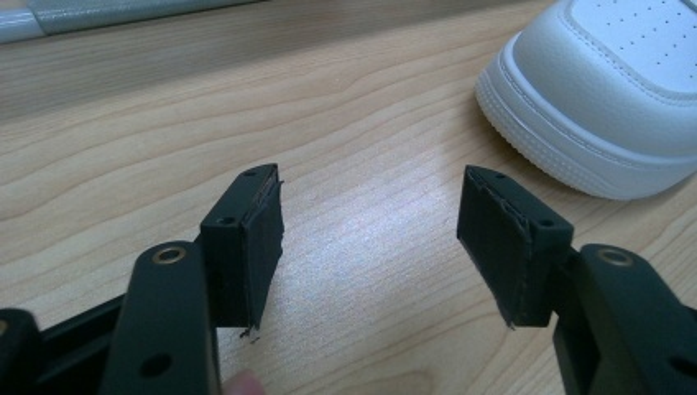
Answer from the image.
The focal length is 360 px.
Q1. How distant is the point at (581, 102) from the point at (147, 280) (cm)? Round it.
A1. 17 cm.

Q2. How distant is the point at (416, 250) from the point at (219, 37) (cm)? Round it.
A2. 14 cm.

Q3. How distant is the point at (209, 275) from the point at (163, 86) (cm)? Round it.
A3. 11 cm.

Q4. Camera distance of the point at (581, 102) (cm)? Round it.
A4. 15 cm.

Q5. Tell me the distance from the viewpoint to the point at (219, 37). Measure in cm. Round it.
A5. 18 cm.

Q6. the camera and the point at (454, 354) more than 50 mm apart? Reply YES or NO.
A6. YES.

